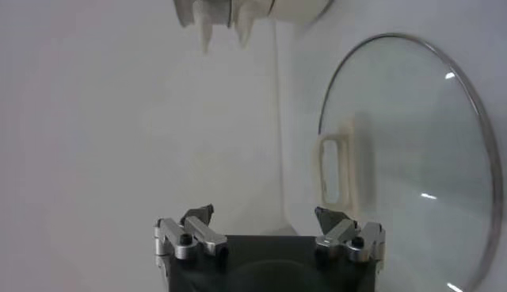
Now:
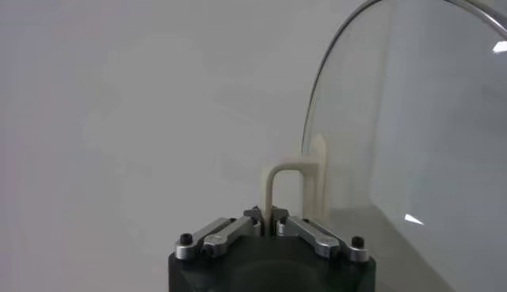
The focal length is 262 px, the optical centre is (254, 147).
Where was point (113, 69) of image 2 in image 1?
[34, 128]
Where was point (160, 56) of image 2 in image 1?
[81, 113]
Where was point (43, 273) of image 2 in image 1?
out of view
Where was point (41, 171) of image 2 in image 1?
out of view
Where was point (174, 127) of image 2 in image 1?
[98, 175]
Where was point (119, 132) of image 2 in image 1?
[40, 187]
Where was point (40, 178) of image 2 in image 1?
out of view
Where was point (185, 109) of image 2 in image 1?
[108, 158]
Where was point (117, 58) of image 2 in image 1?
[38, 118]
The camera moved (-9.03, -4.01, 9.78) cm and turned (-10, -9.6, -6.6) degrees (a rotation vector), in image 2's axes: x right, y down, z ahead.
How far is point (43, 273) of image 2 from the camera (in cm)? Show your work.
In image 1: out of view, so can't triangulate
Estimated depth ≈ 66.2 cm
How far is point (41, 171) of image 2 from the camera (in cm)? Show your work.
In image 1: out of view, so can't triangulate
Estimated depth ≈ 61.7 cm
